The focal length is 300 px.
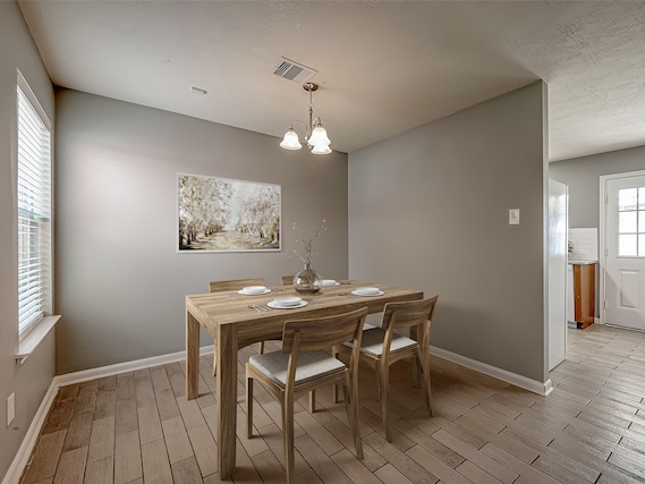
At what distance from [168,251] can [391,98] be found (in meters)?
2.60

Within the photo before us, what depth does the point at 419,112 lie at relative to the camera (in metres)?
3.00

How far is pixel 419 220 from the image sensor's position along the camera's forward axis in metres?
3.37

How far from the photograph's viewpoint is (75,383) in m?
2.63

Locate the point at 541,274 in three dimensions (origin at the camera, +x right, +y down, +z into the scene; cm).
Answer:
(176, 26, 233)

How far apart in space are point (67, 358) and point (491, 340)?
3.68 m

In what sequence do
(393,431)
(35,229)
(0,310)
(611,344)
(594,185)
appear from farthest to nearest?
(594,185), (611,344), (35,229), (393,431), (0,310)

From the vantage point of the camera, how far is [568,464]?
1567 mm

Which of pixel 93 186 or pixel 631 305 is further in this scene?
pixel 631 305

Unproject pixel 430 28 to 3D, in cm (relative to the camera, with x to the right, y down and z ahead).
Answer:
(66, -130, 181)

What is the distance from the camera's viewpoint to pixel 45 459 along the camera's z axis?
1.74m

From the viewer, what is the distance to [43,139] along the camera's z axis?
7.95 ft

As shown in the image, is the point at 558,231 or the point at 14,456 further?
the point at 558,231

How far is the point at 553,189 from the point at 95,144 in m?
4.13

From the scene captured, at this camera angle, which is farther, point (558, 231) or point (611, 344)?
point (611, 344)

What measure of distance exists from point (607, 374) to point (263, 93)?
3.96 m

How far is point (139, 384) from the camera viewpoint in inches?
103

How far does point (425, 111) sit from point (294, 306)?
2.36 m

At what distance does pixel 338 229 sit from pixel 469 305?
2043 millimetres

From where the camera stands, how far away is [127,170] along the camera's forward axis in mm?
2885

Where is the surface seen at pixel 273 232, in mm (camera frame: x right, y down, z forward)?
(-584, -110, 3710)

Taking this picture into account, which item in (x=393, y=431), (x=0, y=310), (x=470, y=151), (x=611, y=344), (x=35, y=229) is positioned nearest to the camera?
(x=0, y=310)

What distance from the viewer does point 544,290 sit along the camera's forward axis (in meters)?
2.33
